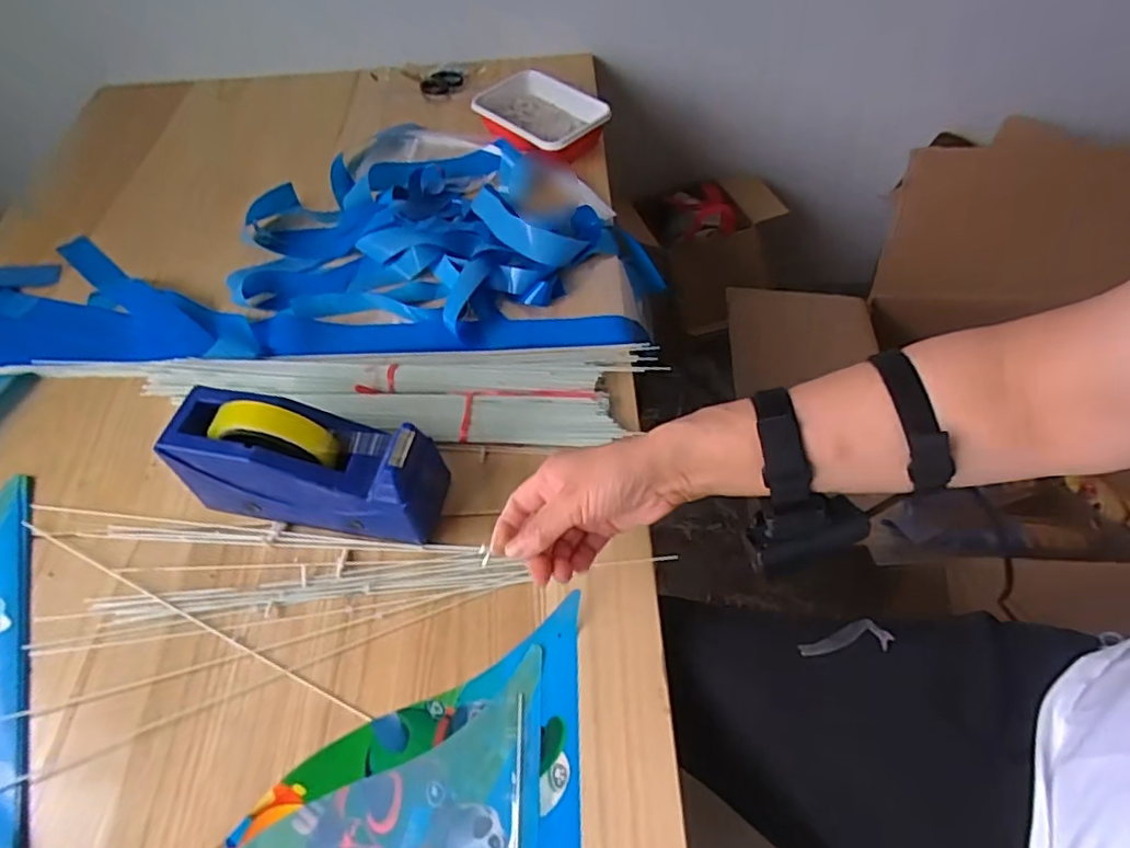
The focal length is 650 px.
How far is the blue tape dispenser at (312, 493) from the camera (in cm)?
52.2
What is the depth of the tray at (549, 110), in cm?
85.7
